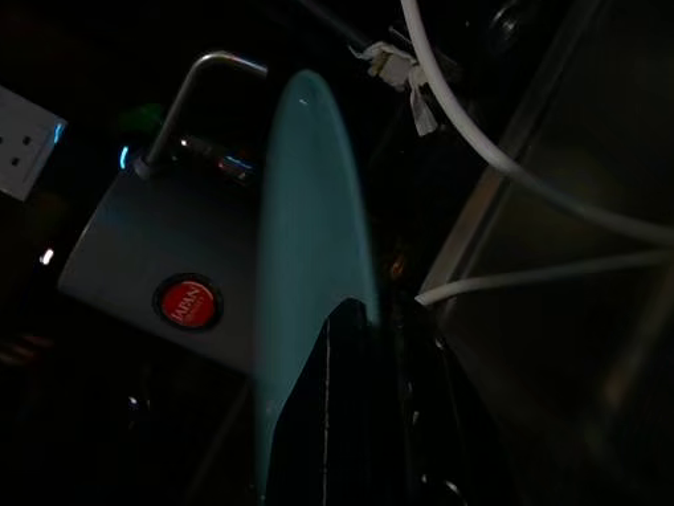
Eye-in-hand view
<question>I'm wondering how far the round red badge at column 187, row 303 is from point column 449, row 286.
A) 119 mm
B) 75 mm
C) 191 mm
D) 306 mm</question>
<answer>C)</answer>
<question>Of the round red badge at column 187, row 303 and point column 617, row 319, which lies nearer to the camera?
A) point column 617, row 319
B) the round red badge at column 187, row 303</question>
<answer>B)</answer>
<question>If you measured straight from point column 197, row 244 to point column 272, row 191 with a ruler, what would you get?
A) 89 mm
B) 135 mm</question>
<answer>B)</answer>
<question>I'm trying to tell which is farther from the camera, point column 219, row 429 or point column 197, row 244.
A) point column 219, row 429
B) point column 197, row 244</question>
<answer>A)</answer>
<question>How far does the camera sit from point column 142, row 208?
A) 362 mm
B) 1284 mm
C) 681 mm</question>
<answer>A)</answer>
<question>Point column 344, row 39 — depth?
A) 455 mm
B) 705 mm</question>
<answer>A)</answer>
